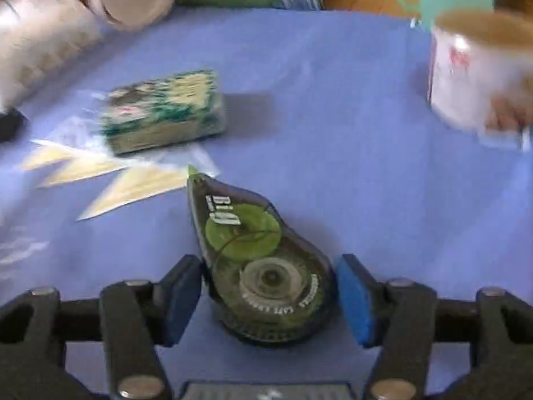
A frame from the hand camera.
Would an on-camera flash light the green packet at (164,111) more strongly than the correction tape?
no
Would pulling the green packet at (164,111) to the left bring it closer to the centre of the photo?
no
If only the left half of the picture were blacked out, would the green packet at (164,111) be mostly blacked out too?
yes
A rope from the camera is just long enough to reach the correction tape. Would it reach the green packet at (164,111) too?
no
